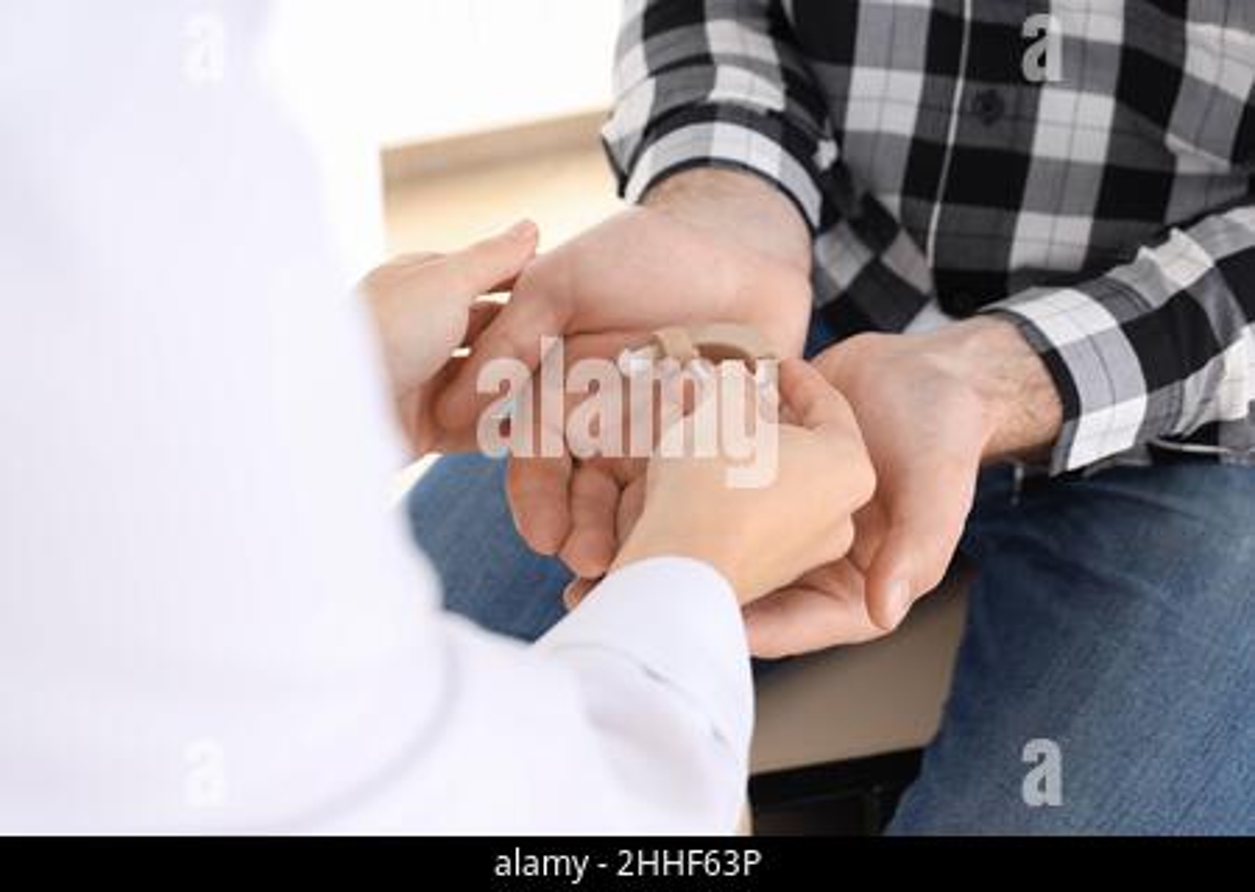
* **the shirt cuff @ <732, 151> range from camera (m):** 1.153
* **estimated 3D distance, the hearing aid @ <704, 347> to the shirt cuff @ <732, 151> (m):** 0.125
* **shallower of point <765, 466> and point <1242, 59>:** point <765, 466>
